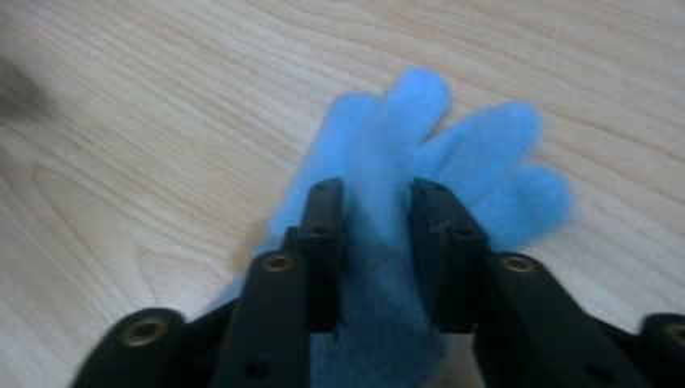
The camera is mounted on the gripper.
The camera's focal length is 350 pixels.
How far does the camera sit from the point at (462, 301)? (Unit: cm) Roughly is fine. 7 cm from the camera.
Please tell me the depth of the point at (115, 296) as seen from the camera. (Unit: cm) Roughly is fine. Looks like 11 cm.
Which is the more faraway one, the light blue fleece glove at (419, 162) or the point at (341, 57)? It's the point at (341, 57).
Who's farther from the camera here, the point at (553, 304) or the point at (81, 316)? The point at (81, 316) is deeper.
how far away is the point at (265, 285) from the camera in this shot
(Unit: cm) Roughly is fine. Estimated at 6 cm.
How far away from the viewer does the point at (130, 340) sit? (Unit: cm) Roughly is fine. 5 cm, roughly.
